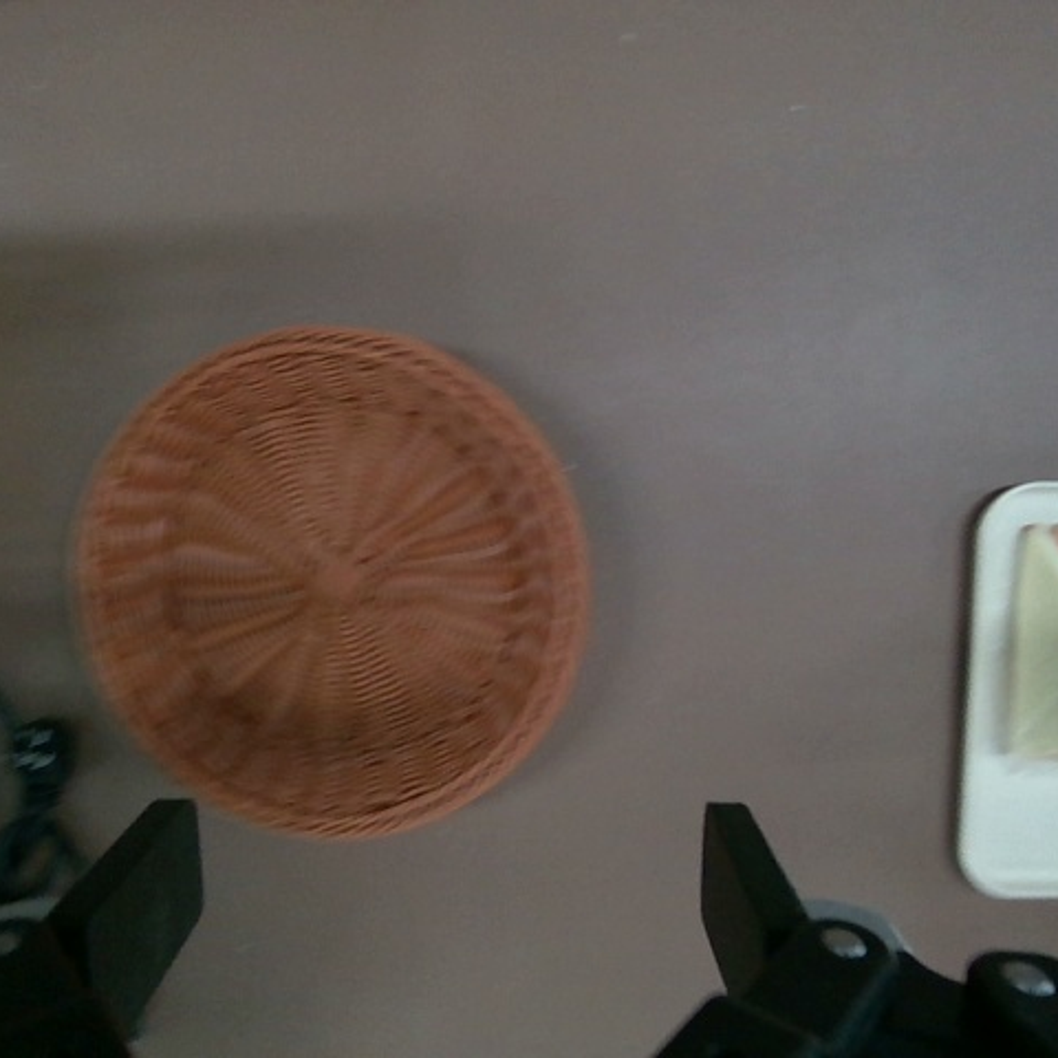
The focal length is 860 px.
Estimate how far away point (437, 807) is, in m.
0.499
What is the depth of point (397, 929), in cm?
56.3
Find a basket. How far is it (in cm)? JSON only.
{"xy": [331, 571], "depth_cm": 52.4}
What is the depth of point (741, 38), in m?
0.498
